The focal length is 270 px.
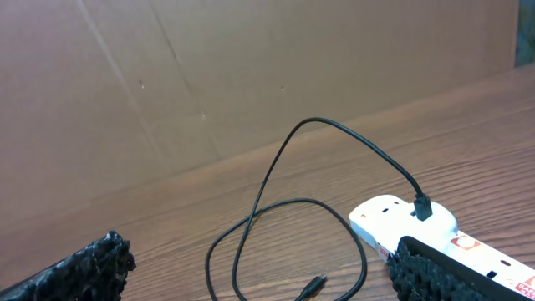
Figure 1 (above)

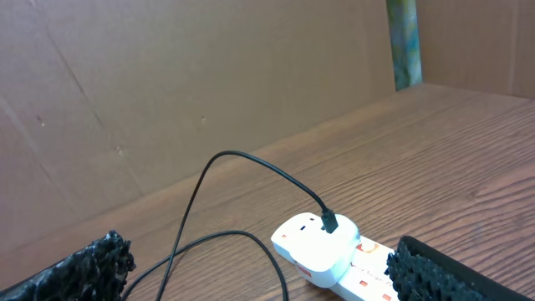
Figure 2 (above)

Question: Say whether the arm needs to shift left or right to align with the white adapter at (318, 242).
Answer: The answer is right.

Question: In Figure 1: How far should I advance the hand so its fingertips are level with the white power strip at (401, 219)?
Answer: That'd be 135 millimetres.

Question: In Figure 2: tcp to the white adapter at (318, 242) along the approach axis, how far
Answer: 132 millimetres.

